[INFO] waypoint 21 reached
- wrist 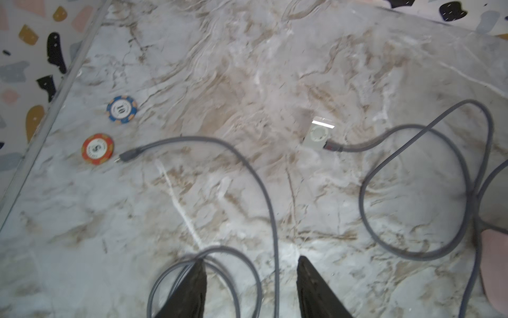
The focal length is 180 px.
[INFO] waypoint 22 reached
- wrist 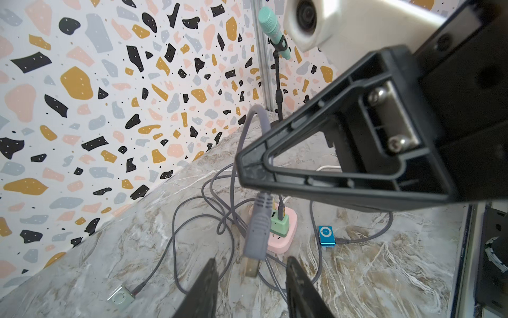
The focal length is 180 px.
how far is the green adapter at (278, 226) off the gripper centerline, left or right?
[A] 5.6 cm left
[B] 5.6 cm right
B
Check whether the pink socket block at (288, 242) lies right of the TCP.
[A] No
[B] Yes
B
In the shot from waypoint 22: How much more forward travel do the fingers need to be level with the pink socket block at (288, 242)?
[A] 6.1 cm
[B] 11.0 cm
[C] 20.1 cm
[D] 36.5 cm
C
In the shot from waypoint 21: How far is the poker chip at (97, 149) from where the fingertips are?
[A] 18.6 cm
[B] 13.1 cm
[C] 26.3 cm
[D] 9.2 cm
C
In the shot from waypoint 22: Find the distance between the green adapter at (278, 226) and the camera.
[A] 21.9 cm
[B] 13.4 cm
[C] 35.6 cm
C
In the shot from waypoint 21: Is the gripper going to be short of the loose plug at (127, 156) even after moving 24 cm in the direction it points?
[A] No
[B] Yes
A
